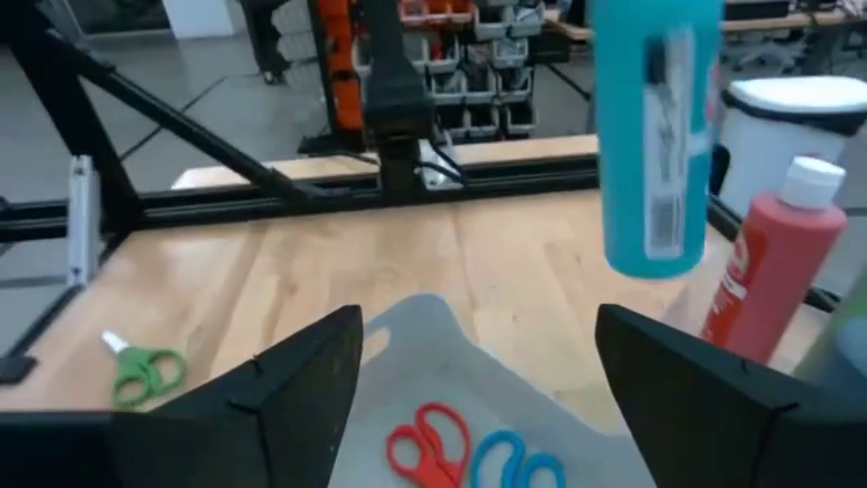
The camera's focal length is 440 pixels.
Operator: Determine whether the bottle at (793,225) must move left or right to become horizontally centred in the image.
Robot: left
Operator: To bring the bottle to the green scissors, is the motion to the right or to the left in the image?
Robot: left
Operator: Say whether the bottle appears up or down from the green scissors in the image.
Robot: up
